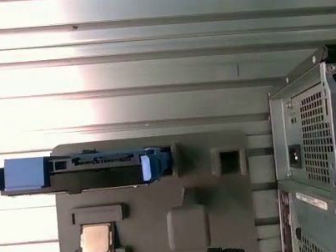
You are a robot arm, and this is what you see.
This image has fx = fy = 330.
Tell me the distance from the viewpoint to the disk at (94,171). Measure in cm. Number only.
22.6
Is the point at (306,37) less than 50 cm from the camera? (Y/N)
Y
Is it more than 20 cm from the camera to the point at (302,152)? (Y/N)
Y
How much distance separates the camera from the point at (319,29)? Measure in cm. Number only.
37.3
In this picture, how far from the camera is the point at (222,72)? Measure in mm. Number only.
378
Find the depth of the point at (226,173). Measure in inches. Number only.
13.8
